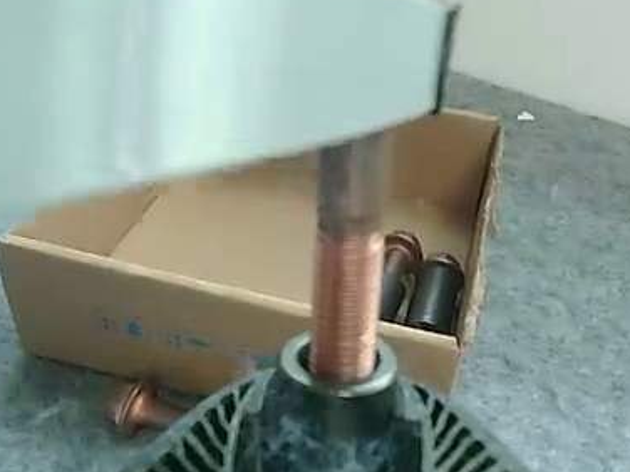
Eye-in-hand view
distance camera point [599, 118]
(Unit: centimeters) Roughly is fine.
46
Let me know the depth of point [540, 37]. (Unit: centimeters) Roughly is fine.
46
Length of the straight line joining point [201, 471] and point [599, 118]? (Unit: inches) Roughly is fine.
16
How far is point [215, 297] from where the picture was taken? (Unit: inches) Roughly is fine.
9
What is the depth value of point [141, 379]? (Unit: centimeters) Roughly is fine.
26
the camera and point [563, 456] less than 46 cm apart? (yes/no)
Yes.
